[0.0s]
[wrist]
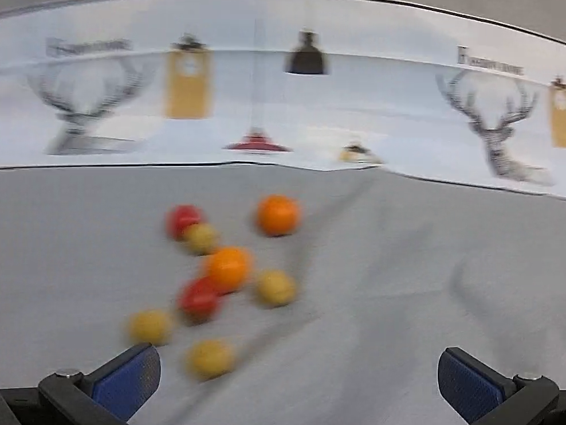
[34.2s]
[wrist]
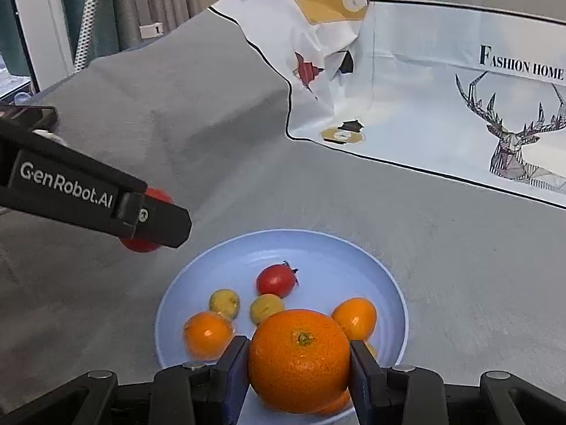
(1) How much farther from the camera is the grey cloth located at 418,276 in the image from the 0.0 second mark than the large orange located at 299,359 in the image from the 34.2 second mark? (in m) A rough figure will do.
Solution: 0.24
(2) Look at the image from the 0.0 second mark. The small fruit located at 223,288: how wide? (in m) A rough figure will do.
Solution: 0.04
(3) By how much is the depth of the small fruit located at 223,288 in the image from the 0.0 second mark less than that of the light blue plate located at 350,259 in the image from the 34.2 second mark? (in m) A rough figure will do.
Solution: 0.06
